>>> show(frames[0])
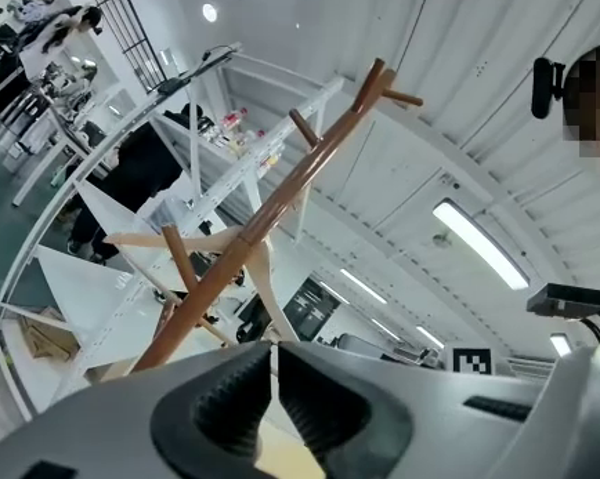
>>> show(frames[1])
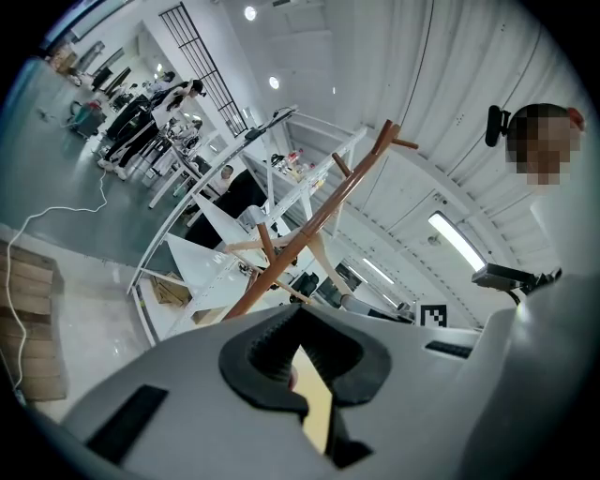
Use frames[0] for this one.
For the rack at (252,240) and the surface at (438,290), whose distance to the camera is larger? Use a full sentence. When the rack at (252,240) and the surface at (438,290) are compared by camera distance, the farther is the surface at (438,290).
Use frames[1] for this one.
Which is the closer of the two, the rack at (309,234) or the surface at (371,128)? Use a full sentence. Of the rack at (309,234) and the surface at (371,128), nearest the camera position is the rack at (309,234).
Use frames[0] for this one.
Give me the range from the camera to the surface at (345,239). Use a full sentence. The distance between the camera and the surface at (345,239) comes out to 401.3 centimetres.
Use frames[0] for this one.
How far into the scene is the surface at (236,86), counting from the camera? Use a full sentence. The photo places the surface at (236,86) at a depth of 90.2 centimetres.
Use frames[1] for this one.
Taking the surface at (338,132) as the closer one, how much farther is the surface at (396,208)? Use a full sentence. The range offset of the surface at (396,208) beyond the surface at (338,132) is 142.7 centimetres.
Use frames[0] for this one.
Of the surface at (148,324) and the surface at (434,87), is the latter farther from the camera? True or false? true
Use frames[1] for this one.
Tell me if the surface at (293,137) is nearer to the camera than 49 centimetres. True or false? false
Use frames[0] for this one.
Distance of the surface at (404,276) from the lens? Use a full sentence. The range from the camera to the surface at (404,276) is 355.9 centimetres.
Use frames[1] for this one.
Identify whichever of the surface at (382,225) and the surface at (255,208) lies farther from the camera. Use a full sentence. Of the surface at (382,225) and the surface at (255,208), the one farther from the camera is the surface at (382,225).
